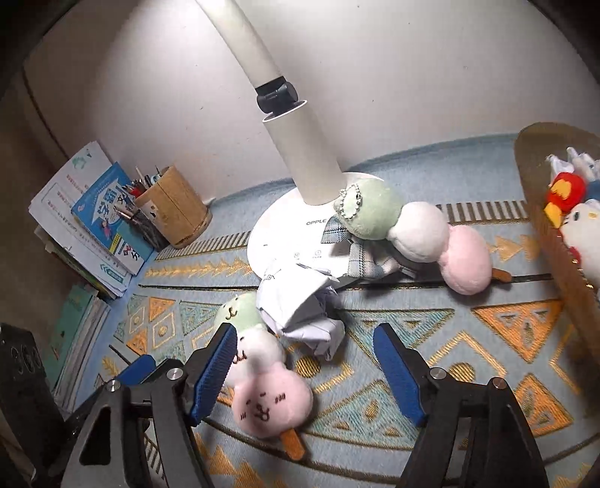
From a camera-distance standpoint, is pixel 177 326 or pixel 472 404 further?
pixel 177 326

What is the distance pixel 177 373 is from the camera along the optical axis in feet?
0.24

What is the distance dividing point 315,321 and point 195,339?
5.91 inches

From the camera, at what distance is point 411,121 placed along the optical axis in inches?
7.66

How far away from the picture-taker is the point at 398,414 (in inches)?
4.06

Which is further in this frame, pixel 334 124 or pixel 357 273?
pixel 334 124

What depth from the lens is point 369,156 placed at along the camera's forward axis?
24.6cm

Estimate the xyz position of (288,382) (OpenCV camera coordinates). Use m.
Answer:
(-0.008, 0.065, 0.118)

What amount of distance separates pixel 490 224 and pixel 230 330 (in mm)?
209

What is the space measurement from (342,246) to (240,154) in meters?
0.22

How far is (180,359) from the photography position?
198mm

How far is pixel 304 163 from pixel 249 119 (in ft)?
0.41

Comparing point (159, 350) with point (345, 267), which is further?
point (159, 350)

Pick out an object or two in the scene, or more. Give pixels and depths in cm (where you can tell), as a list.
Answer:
- white desk lamp (300,176): 21.1 cm
- woven bowl (555,233)
- crumpled white paper (300,304): 11.6 cm
- plaid cloth (360,255): 14.6 cm

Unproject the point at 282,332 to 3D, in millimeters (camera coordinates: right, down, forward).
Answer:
(-10, 35, 118)

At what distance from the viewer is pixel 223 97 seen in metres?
0.22

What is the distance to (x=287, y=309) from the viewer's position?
4.57 inches

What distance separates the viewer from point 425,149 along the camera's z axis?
21.3 cm
